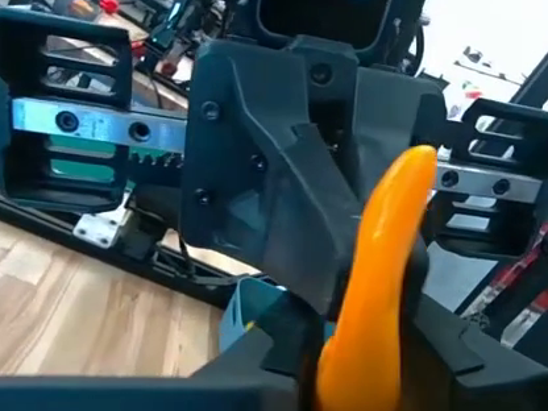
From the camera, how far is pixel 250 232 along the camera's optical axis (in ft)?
0.37

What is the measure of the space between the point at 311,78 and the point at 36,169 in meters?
0.09

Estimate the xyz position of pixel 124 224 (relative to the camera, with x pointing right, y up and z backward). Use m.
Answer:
(-0.208, -0.027, -0.619)

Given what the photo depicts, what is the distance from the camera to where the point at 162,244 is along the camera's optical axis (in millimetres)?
672

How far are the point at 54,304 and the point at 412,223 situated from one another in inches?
20.79

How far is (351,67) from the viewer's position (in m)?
0.13

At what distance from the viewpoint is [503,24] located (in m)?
3.51

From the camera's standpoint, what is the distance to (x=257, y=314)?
626mm

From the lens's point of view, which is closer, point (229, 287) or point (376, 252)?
point (376, 252)

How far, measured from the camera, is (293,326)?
73 mm

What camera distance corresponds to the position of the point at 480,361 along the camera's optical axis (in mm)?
58

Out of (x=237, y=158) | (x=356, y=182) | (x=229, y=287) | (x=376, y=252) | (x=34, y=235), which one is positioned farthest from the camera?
(x=229, y=287)

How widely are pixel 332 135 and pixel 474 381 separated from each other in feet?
0.30

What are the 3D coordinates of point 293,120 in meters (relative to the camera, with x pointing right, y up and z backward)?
(0.005, 0.021, -0.107)

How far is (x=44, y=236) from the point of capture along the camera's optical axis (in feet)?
1.93

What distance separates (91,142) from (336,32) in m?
0.09

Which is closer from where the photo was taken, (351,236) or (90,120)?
(351,236)

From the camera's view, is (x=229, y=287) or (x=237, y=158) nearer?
(x=237, y=158)

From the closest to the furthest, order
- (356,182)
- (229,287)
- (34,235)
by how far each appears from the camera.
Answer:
(356,182)
(34,235)
(229,287)

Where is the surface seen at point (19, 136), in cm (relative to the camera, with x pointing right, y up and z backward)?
(-7.6, 2.1, -13.5)

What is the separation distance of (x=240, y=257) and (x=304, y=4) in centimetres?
8.9

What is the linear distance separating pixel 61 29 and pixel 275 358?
110 mm

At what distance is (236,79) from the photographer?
0.11 m
